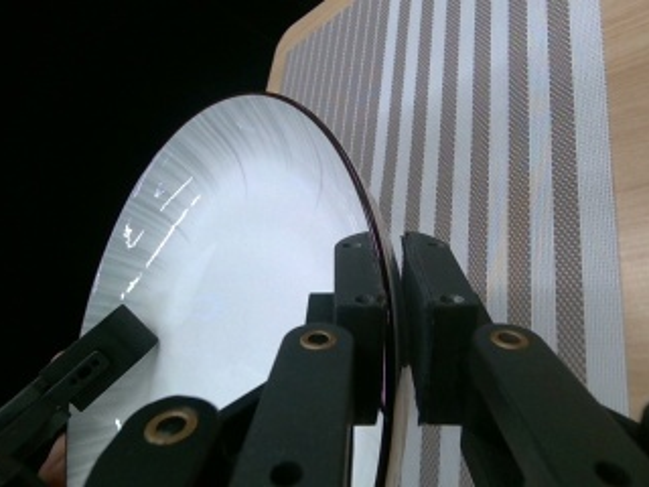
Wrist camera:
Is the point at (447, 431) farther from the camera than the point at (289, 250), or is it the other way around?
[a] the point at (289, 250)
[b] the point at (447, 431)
[b] the point at (447, 431)
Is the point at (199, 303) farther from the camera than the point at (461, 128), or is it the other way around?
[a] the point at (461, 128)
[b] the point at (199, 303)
[a] the point at (461, 128)
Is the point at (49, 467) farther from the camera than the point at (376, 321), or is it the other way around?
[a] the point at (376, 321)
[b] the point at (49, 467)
[b] the point at (49, 467)
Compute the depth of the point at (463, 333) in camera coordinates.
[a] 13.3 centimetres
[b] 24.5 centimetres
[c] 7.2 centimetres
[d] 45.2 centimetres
[c] 7.2 centimetres
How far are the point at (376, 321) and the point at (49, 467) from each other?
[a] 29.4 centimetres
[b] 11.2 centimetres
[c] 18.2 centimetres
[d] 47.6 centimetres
[c] 18.2 centimetres
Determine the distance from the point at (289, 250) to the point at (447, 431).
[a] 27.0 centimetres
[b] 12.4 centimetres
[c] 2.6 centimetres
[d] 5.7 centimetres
[b] 12.4 centimetres
